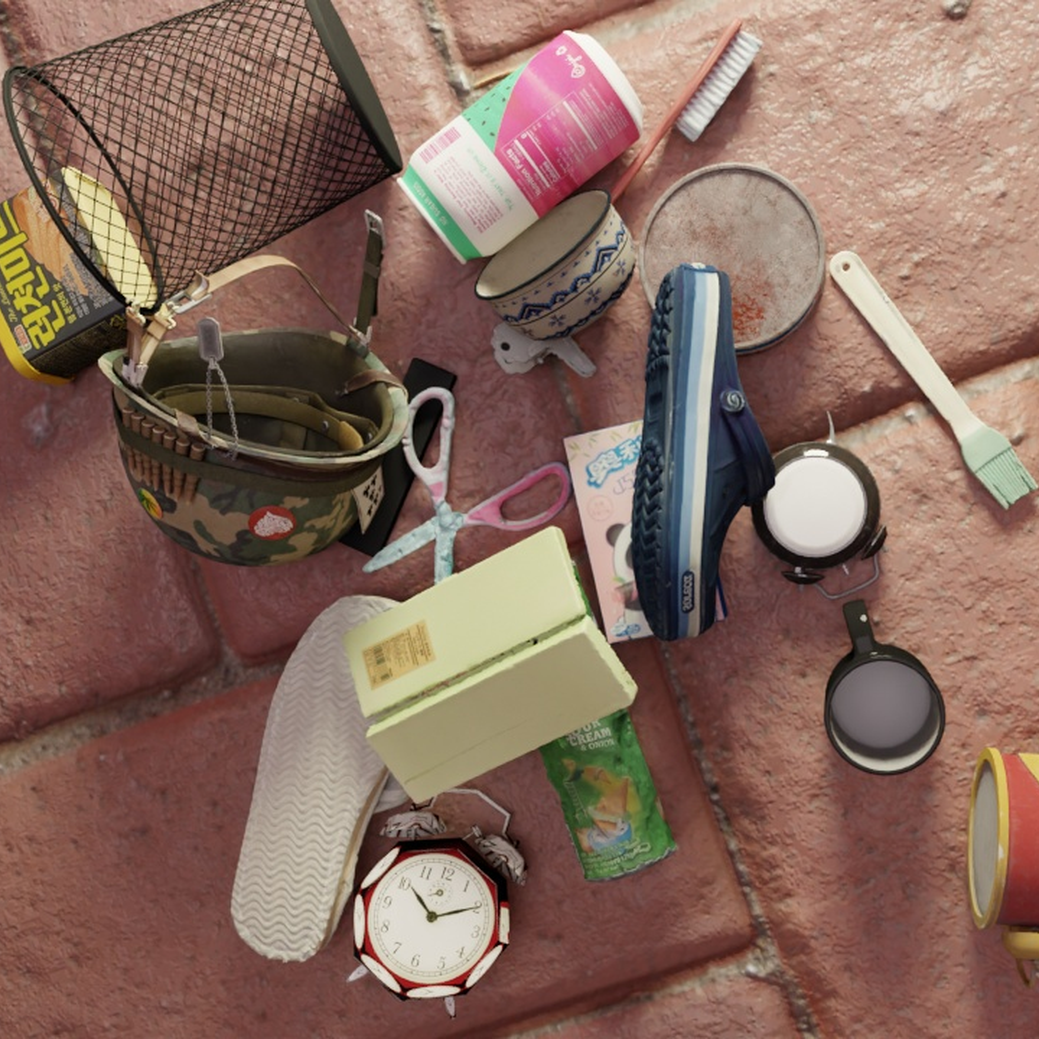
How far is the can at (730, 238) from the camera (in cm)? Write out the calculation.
Edge pixels: (736, 162), (737, 353)
True span: about 13.5 cm
Apparent span = sqrt((737 - 736)^2 + (353 - 162)^2) = 191 px
Focal length: about 1320 px
Distance = focal length * true span / apparent span = 1320 * 13.5 / 191 = 93.3 cm
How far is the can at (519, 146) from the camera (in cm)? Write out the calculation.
Edge pixels: (427, 222), (621, 70)
True span: about 17.3 cm
Apparent span = sqrt((621 - 427)^2 + (222 - 70)^2) = 246 px
Distance = focal length * true span / apparent span = 1320 * 17.3 / 246 = 92.8 cm
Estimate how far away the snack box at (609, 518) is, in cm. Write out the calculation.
Edge pixels: (602, 429), (613, 643)
True span: about 15.4 cm
Apparent span = sqrt((613 - 602)^2 + (643 - 429)^2) = 214 px
Distance = focal length * true span / apparent span = 1320 * 15.4 / 214 = 95.0 cm
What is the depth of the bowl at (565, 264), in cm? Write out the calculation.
Edge pixels: (501, 320), (624, 222)
True span: about 11.0 cm
Apparent span = sqrt((624 - 501)^2 + (320 - 222)^2) = 157 px
Distance = focal length * true span / apparent span = 1320 * 11.0 / 157 = 92.5 cm
